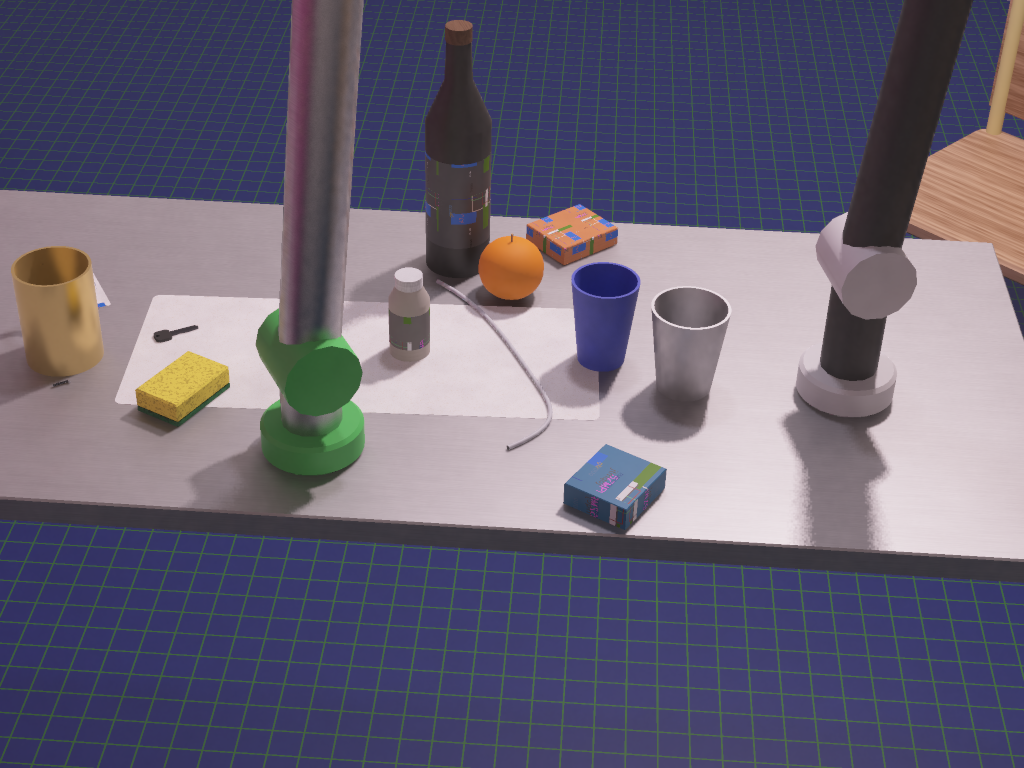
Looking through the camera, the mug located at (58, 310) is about 175 cm away.
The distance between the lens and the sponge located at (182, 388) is 173 cm.
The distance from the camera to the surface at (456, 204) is 192 cm.
